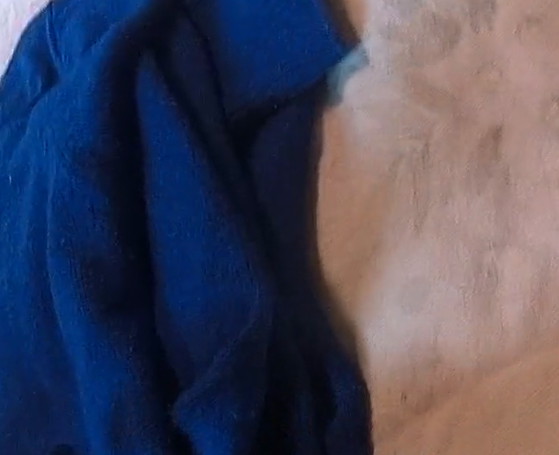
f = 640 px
I'd like the distance from the camera to point (345,86). Use cm. Number only.
=> 17
Which is further into the scene, the garment seen at (131,249) or point (171,3)?
=> point (171,3)
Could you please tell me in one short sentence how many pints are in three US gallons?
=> There are 24 US pints in three US gallons.
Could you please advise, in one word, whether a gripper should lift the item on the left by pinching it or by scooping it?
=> Pinching
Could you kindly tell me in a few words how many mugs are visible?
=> None at all
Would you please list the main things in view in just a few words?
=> Blue garment, pale peach fabric with greyish marks
Which sits closer to the camera, point (337,174) or point (549,165), in this frame?
=> point (549,165)
